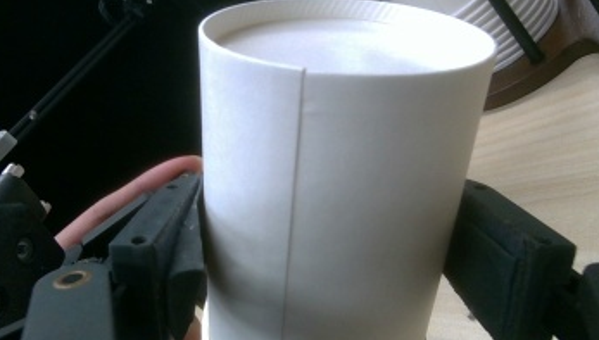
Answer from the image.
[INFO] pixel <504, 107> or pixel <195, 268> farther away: pixel <504, 107>
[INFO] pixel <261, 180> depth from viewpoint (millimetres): 64
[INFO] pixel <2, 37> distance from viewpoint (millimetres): 1087
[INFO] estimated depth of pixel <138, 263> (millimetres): 60
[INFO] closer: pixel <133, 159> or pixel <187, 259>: pixel <187, 259>
